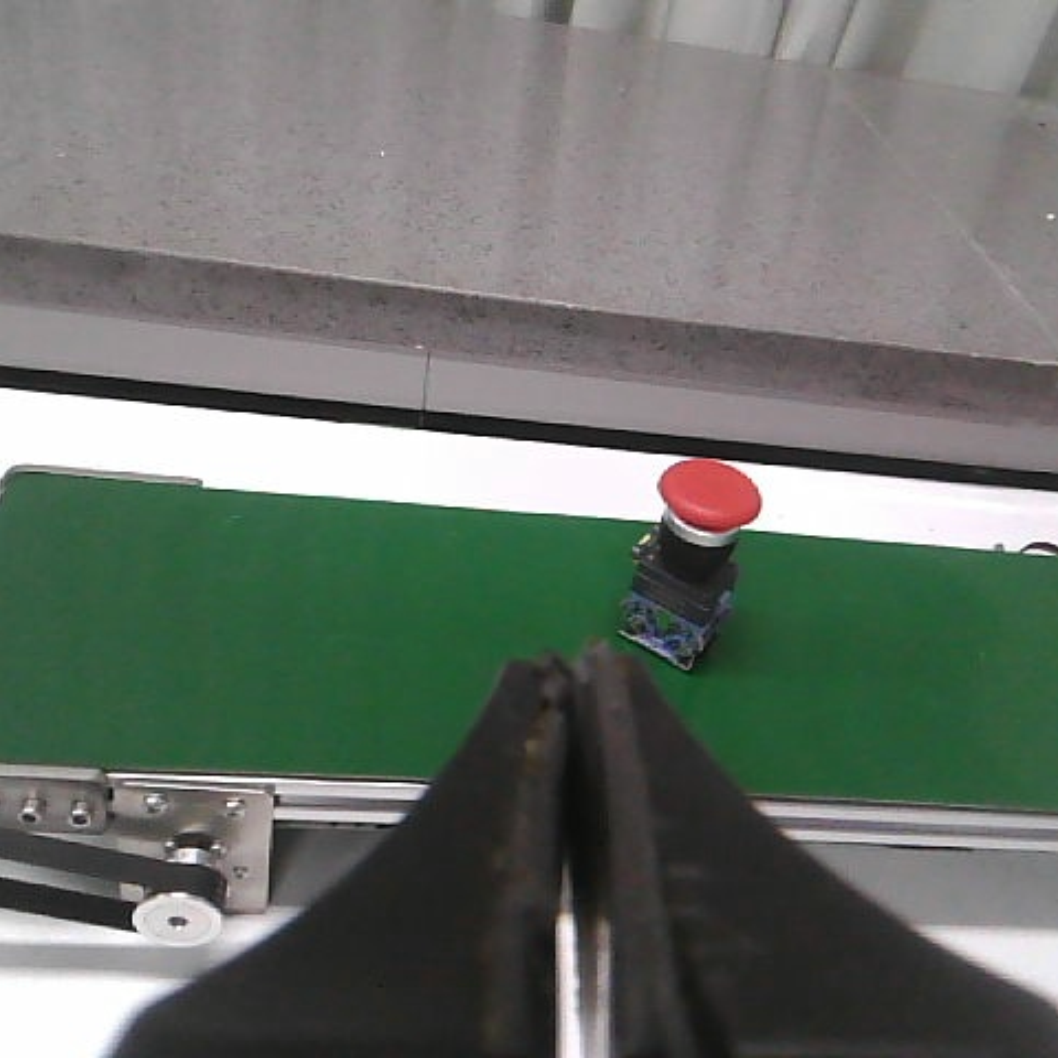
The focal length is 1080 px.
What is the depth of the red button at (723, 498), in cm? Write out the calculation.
Real size ≈ 3.7 cm
Endpoints: (659, 482), (760, 508)
Apparent size = √((760 − 659)² + (508 − 482)²) = 104 px
Depth = focal length × real size ÷ apparent size = 1080 × 3.7 ÷ 104 = 38.4 cm
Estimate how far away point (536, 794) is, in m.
0.087
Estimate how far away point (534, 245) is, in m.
0.650
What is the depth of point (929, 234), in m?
0.775
